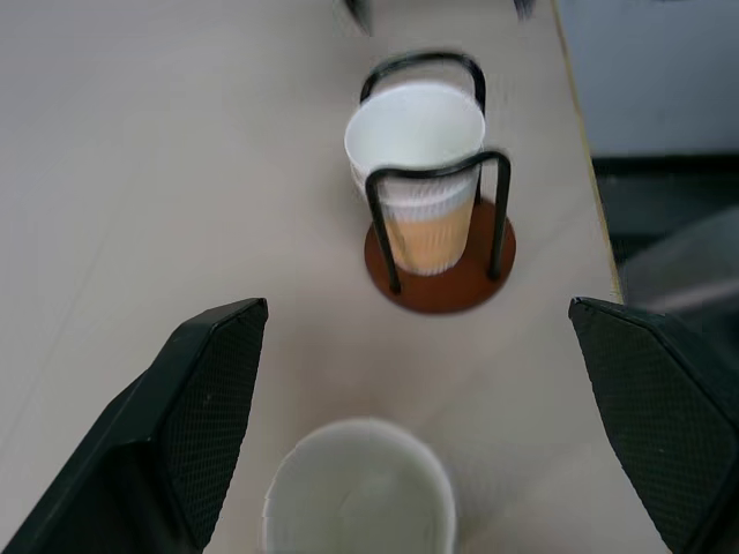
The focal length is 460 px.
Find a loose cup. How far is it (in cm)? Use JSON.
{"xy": [357, 492], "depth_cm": 25.1}
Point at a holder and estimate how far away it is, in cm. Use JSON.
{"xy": [439, 278], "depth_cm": 30.0}
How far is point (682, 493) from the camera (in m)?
0.07
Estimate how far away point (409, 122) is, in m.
0.25
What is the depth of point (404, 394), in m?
0.28
